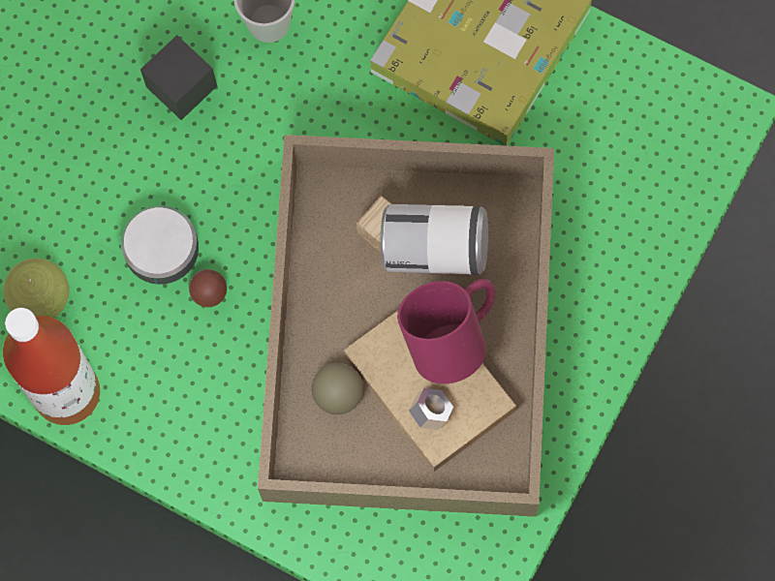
> The ball at column 207, row 288 closer than 4 metres to the lens? Return a boolean.
True
> Depth of the can at column 160, row 244 from the viewer? Give it in m.
~2.65 metres
> Can you estimate how far the block at column 178, row 77 is from the ball at column 207, row 288? Give it in m.
~0.25 metres
> How far does the spot at pixel column 166, row 226 lie from the point of view of this shot? Give it in m.
~2.66 metres
> Tell me the distance from the viewpoint to the cup at column 265, row 17. Give it in m.
~2.76 metres
> What is the direct line distance between the cup at column 265, row 17 and the spot at pixel column 531, row 251? Give it in m.
~0.42 metres
> What's the spatial distance between the spot at pixel column 390, row 428 and the can at column 160, row 244? Give it in m.
~0.33 metres
